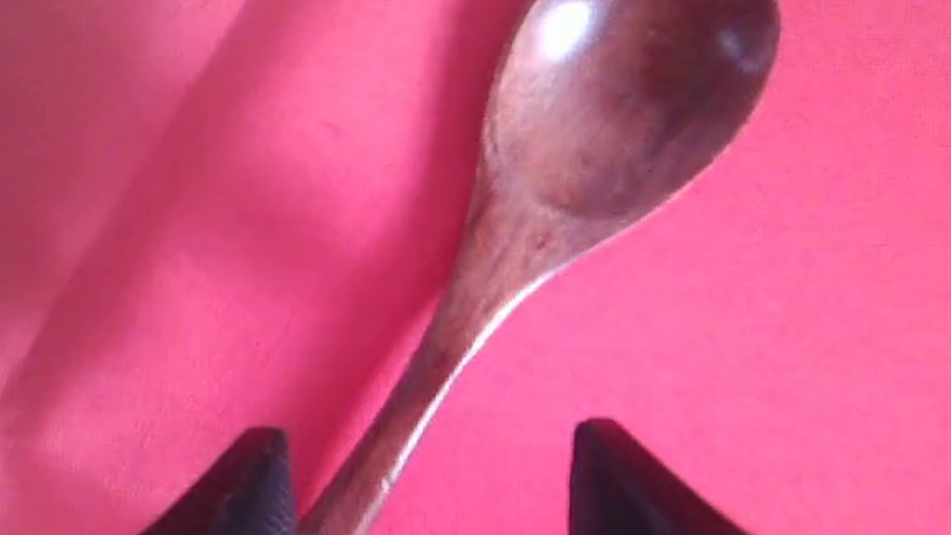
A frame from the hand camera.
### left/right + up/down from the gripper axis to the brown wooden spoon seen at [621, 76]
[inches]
You'd move 1.3 inches to the right and 2.1 inches up.

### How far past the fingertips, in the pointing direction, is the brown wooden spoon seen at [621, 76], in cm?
Close to 3.9 centimeters.

